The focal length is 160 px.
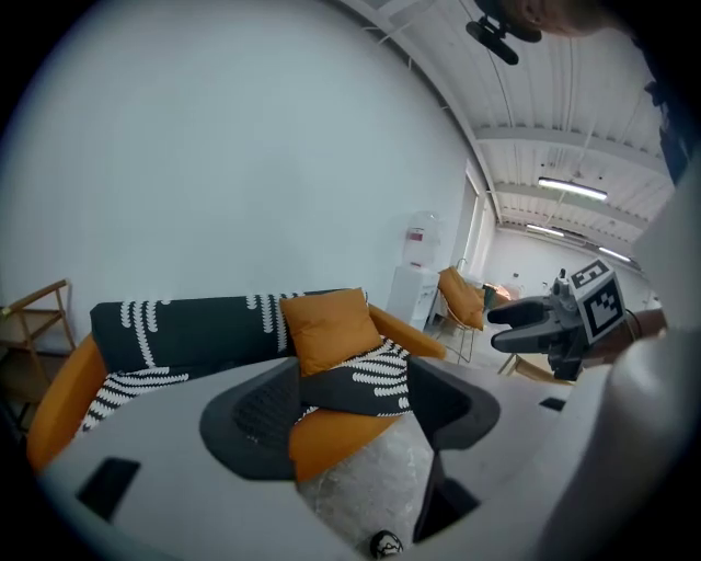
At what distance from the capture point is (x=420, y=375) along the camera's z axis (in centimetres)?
7.3

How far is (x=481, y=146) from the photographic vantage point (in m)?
1.608

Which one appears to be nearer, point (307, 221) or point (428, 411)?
point (428, 411)

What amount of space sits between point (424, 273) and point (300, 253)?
910mm

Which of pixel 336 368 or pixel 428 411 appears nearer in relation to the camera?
pixel 428 411

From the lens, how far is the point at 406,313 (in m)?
1.315

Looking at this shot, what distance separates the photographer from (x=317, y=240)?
87.1 cm

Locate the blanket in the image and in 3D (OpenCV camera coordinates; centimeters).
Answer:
(360,377), at (3.4, 45.2, 68.0)

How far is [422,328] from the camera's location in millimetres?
1463

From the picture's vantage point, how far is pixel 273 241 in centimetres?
73.1

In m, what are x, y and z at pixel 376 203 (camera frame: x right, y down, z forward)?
(0.154, -0.505, 1.046)

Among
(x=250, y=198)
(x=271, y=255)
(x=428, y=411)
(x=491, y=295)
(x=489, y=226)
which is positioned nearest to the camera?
(x=428, y=411)

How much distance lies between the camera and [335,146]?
75.3cm

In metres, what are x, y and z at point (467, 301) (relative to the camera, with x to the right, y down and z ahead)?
(1.003, 0.211, 1.277)

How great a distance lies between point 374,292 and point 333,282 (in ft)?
1.324

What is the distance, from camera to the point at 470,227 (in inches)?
107.23

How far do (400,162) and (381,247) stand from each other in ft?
2.192

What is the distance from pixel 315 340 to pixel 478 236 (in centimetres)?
397.6
